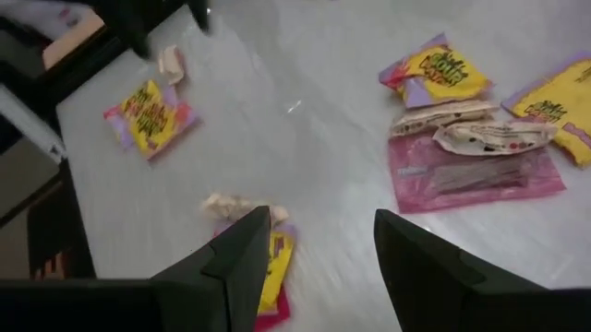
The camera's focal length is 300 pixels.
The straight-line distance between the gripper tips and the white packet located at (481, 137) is 17.8 centimetres.
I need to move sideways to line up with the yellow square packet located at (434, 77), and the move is 11.1 centimetres right.
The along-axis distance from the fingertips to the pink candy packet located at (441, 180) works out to 11.9 centimetres.
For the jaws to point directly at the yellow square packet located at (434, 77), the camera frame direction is up.
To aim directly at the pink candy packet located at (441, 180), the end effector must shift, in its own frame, down.
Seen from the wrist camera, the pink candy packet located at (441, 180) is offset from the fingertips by 10.3 centimetres right.
